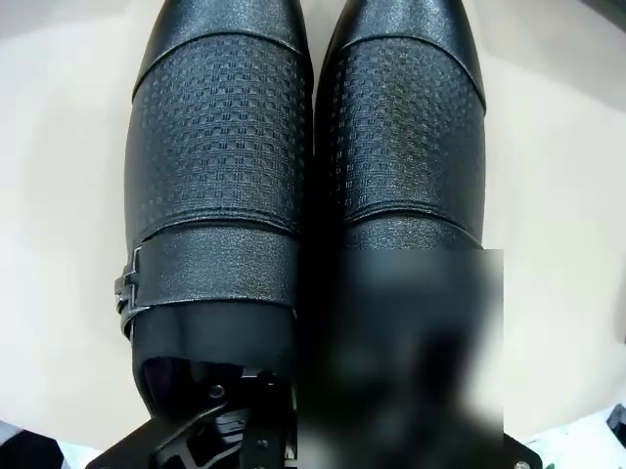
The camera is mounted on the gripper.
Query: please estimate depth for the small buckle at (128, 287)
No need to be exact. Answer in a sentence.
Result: The range from the camera to the small buckle at (128, 287) is 104 mm.
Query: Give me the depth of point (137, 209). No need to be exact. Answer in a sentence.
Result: The z-distance from the camera to point (137, 209) is 115 mm.
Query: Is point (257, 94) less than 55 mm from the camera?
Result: no
